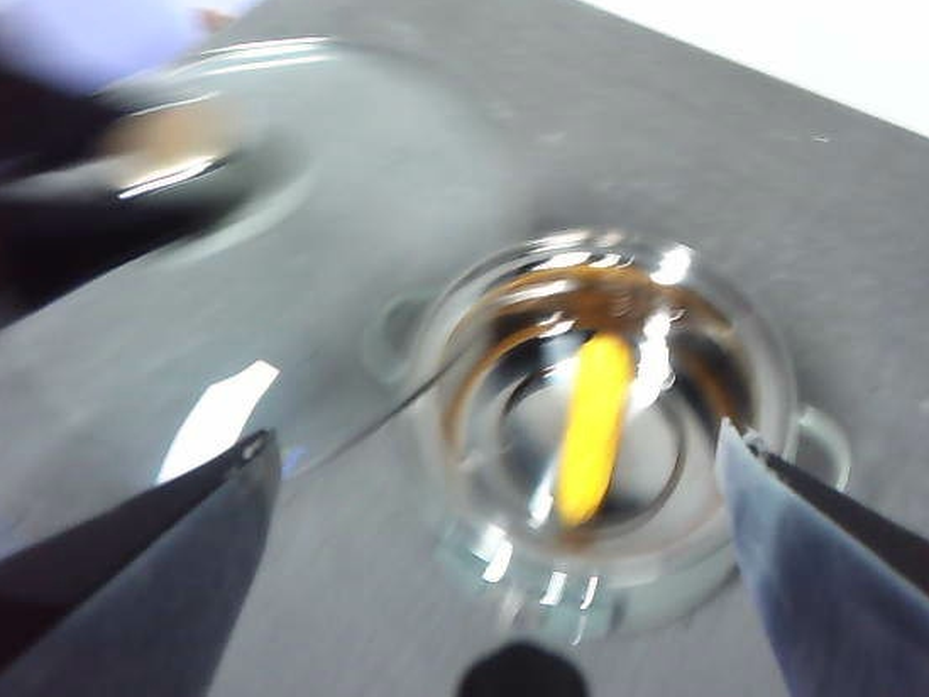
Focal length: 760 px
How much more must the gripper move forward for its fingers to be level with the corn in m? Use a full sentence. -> The forward offset of the corn from the gripper's fingertips along the tool axis is 0.328 meters.
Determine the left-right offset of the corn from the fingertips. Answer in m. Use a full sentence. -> Centering the tool tip on the corn calls for a sideways translation of 0.052 meters right.
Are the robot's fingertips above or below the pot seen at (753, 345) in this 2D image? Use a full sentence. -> The robot's fingertips appear below the pot seen at (753, 345) in the 2D image.
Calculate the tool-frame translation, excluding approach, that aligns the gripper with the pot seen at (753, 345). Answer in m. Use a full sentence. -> The alignment correction needed for the pot seen at (753, 345) in the gripper's own frame is 0.148 meters right and 0.123 meters down.
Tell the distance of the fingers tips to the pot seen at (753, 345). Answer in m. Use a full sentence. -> The pot lies roughly 0.377 meters from the fingertips.
